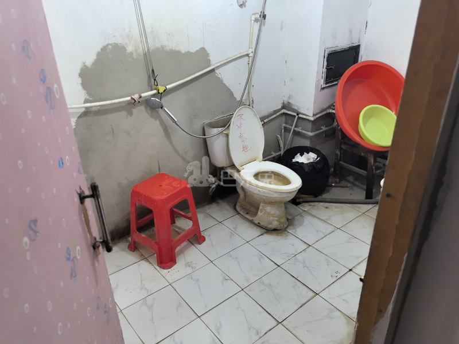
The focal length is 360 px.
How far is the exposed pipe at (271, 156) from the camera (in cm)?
326.7
